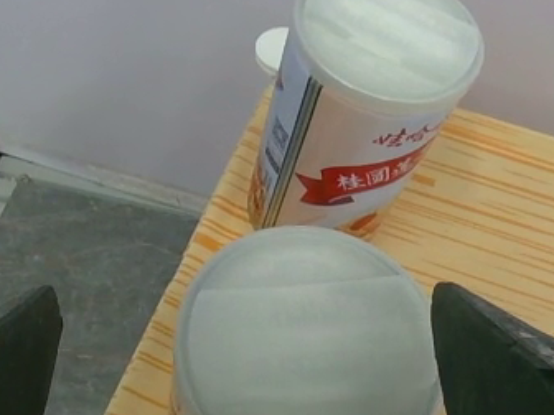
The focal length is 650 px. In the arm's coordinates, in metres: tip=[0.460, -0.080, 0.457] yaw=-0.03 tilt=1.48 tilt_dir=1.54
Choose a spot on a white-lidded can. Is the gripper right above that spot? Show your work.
White-lidded can: pixel (383, 51)
Going straight down, the gripper lands at: (240, 318)
Offset right in the picture ≈ 0.048 m
Offset up in the picture ≈ 0.100 m
Picture right, in the arm's axes = (cos(yaw), sin(yaw)) = (cos(-0.03), sin(-0.03)) = (1.000, -0.030)
Picture up, in the arm's axes = (-sin(yaw), cos(yaw)) = (0.030, 1.000)
Move = offset right × picture right + offset up × picture up = 0.048 × (1.000, -0.030) + 0.100 × (0.030, 1.000) = (0.051, 0.099) m
Target = tip + move = (0.460, -0.080) + (0.051, 0.099) = (0.511, 0.019) m
Distance to move = √(0.051² + 0.099²) = 0.111 m
Lined up (within 0.02 m)? 0.111 ≥ 0.02, so no
